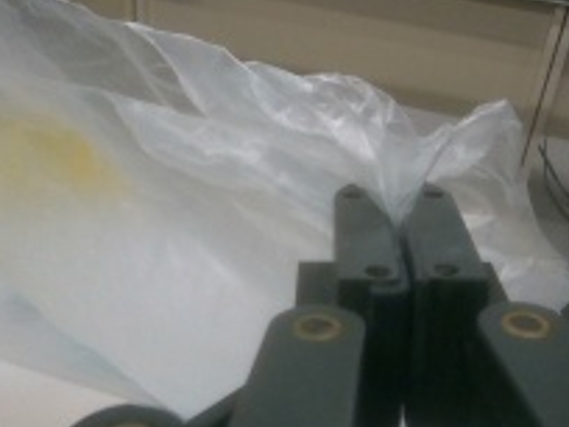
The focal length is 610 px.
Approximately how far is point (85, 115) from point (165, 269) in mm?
43

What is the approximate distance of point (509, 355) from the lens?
0.064 meters

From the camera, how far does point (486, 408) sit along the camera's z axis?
0.230 feet

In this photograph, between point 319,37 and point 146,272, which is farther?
point 319,37

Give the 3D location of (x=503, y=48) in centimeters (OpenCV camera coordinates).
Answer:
(58.0, -43.5, 154.4)

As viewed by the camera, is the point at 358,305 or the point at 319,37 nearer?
the point at 358,305

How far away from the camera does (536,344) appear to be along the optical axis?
0.065 m

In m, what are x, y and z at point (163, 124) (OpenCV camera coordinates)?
(-0.029, -0.022, 0.148)

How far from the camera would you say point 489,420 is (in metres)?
0.070

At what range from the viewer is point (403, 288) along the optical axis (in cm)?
7.8

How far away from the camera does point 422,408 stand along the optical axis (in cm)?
7.7

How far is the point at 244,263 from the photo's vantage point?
0.478 ft

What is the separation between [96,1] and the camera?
1.843m

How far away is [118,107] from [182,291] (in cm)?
4.8

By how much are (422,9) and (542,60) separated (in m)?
0.342

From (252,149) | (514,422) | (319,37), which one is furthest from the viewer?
(319,37)

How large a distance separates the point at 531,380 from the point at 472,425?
0.018 m

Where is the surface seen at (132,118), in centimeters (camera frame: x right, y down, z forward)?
(-3.7, -2.3, 15.1)

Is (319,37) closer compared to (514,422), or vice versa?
(514,422)

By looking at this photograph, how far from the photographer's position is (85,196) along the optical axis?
0.150 meters

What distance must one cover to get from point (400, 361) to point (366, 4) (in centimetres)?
163.8

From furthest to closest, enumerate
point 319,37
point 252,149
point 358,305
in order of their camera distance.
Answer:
point 319,37 → point 252,149 → point 358,305

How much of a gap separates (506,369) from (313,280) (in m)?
0.032
